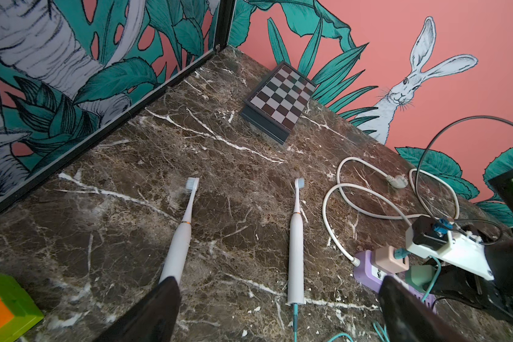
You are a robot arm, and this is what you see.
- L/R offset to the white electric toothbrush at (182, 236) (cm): 13.0 to the left
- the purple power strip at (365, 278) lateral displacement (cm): 15.3 to the right
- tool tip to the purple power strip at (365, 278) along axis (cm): 17.7
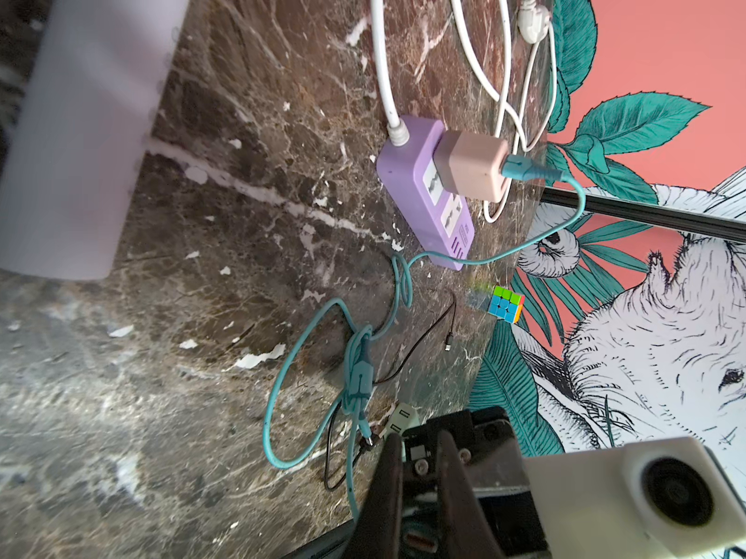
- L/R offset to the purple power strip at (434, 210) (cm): 1.2 to the right
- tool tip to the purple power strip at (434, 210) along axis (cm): 17.8
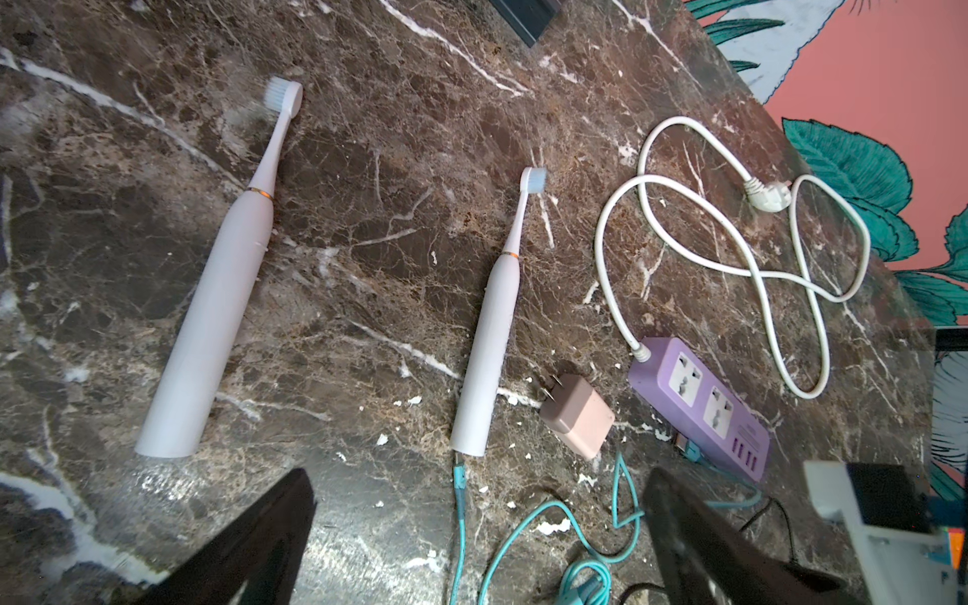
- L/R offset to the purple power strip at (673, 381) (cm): 17.1 to the right
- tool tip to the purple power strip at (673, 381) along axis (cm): 16.6
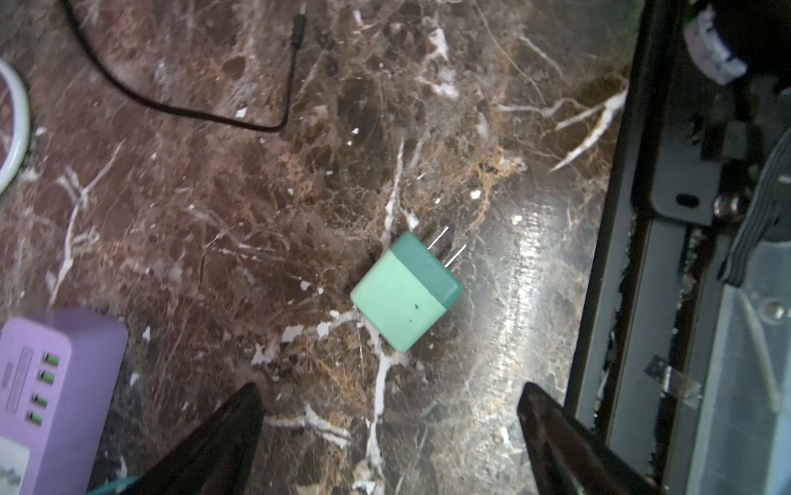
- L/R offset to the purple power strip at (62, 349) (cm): 17.9 to the left
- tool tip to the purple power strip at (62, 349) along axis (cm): 4.8
